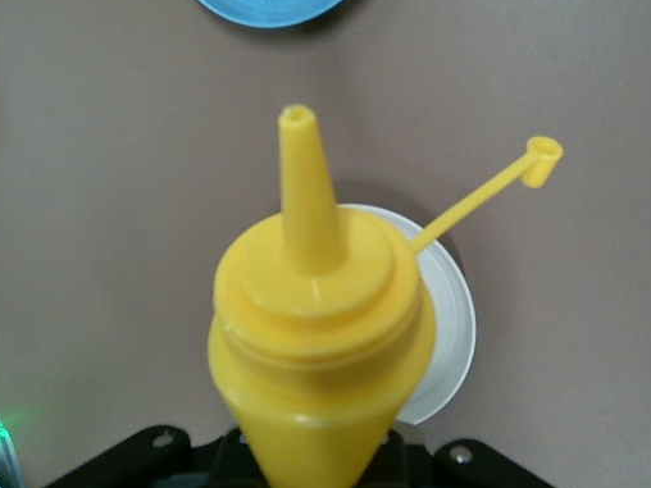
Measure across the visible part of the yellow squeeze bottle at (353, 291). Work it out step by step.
Real span ≈ 4.2 cm
Opposite edges: (247, 229), (434, 339)
Apparent span = √((434 − 247)² + (339 − 229)²) = 217 px
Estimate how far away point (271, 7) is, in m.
0.403
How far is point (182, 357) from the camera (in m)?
0.490
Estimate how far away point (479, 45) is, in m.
0.376
